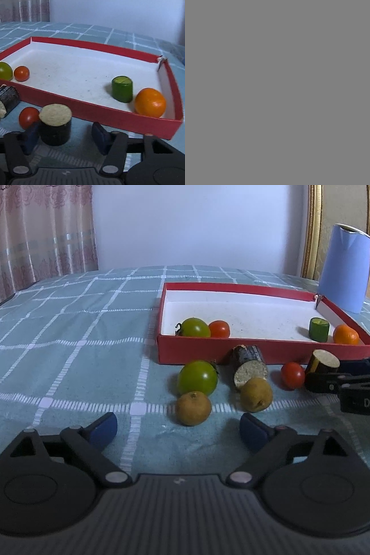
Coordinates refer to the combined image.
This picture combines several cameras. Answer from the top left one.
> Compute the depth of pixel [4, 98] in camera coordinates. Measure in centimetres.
16.4
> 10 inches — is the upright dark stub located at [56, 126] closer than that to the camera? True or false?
true
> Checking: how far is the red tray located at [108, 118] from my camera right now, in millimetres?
173
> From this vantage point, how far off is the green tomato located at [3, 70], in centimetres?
21.0
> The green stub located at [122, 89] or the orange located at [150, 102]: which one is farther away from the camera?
green stub
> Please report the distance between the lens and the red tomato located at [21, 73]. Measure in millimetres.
225
